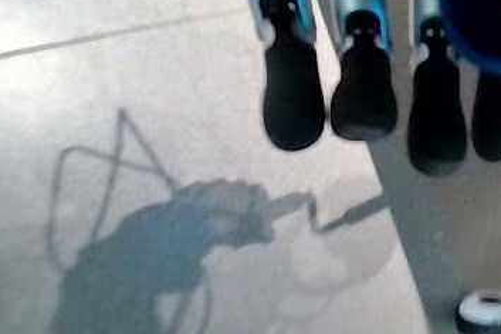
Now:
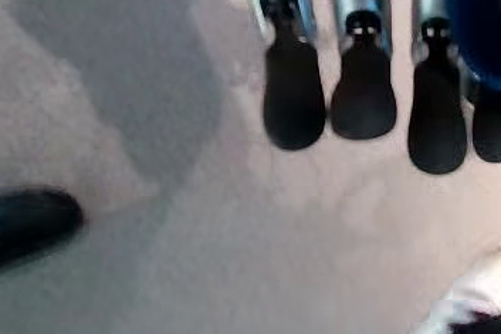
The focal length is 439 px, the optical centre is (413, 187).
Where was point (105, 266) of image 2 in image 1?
out of view
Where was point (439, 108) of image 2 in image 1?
on the gripper
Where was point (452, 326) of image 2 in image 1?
out of view
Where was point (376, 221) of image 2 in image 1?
out of view
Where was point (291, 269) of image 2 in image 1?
out of view
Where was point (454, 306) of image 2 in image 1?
out of view
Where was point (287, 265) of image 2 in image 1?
out of view
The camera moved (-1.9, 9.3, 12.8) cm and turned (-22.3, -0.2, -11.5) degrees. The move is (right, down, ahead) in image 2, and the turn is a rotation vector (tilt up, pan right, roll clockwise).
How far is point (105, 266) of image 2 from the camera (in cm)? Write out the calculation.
In image 1: out of view, so can't triangulate
Depth ≈ 46.2 cm
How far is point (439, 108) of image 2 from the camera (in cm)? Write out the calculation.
In image 1: it moves with the camera, so can't triangulate
Depth ≈ 12.1 cm
